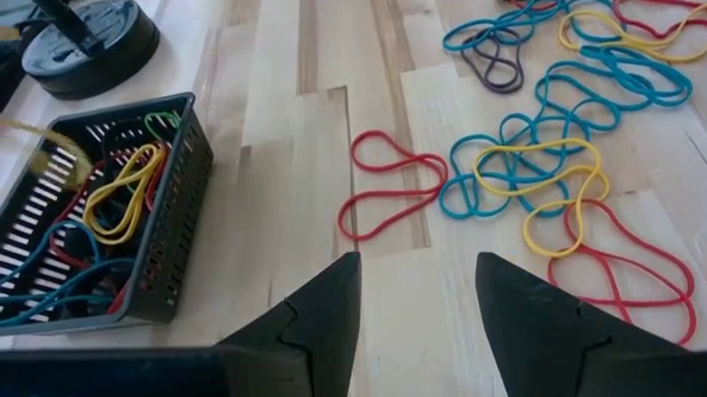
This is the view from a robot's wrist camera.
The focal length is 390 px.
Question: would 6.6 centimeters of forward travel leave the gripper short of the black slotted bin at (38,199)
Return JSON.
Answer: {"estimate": true}

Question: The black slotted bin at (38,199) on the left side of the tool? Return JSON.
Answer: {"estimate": true}

